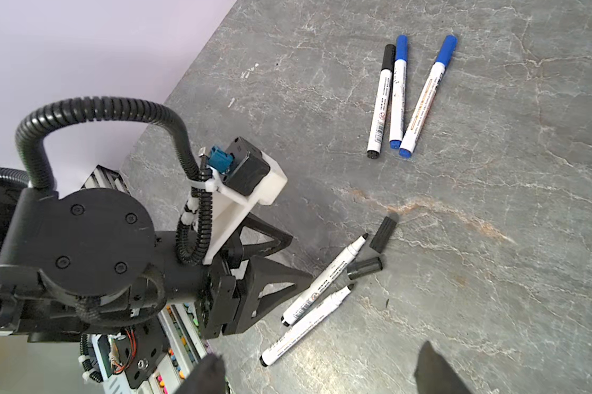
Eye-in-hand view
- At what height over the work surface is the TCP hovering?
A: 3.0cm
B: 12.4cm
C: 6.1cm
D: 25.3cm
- D
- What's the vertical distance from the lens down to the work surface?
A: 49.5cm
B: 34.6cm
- B
